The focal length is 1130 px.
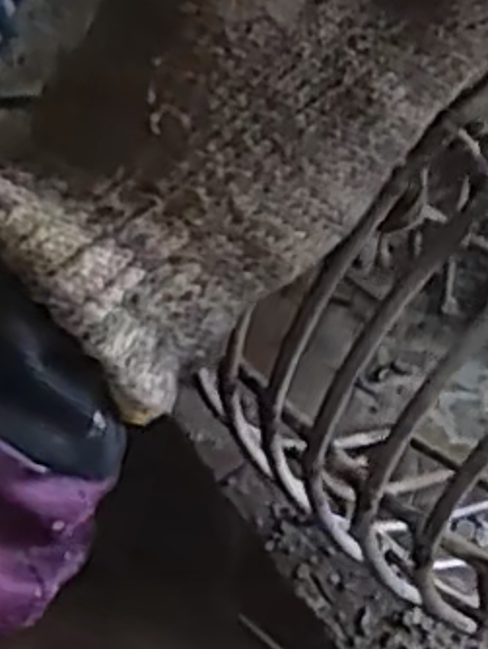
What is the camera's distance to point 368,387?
0.47 meters

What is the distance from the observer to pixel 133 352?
23.6cm

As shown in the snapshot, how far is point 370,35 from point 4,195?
8.1 centimetres

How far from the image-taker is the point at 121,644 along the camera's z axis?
4.554 feet

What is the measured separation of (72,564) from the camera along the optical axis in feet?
0.93

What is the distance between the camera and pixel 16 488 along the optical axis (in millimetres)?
239

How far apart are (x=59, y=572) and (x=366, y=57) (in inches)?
5.62

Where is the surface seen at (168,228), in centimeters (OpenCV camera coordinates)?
(-1.5, -1.9, 23.2)

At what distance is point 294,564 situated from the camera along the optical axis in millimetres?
437

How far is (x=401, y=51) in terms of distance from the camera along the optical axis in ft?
0.76

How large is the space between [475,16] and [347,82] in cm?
3.0

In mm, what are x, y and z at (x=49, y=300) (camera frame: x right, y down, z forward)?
(-38, -5, 228)

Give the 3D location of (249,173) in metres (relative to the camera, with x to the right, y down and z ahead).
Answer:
(0.001, -0.030, 0.230)

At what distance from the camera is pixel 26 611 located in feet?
0.88

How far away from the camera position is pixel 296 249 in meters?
0.24
